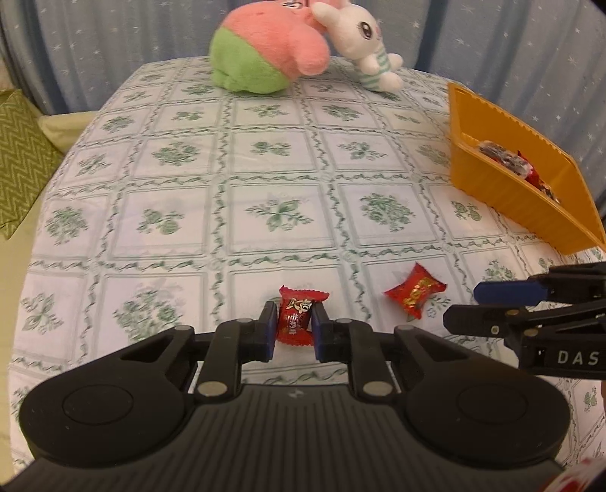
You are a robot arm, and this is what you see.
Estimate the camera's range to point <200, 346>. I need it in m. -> 0.088 meters.
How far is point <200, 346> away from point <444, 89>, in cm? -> 65.4 centimeters.
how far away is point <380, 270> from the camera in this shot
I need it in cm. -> 21.1 centimeters.
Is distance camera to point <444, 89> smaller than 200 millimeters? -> No.
